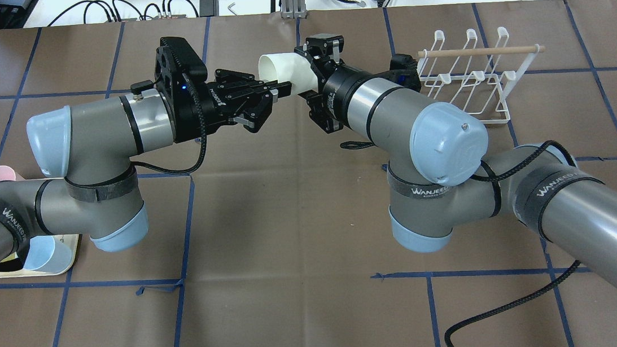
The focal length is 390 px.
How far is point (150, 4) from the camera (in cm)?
121.4
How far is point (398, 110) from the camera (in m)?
0.42
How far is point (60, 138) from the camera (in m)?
0.43
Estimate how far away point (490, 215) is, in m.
0.47
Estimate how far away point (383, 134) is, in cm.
43.5
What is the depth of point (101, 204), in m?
0.48
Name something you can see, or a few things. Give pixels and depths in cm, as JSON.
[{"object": "white cup drying rack", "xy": [498, 93], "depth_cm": 92.6}, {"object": "aluminium frame post", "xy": [292, 4], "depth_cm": 102.8}]
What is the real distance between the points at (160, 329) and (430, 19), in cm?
98.4
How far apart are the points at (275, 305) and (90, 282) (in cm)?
38.1
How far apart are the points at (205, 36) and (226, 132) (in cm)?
30.8
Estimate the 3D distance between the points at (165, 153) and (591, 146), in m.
0.96
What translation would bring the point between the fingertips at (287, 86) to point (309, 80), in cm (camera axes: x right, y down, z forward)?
3.2, -0.8, 0.3
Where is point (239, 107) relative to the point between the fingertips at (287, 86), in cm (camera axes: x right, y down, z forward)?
-6.3, 4.3, -6.2
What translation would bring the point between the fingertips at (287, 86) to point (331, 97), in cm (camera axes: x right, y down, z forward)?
5.8, 3.2, -7.8
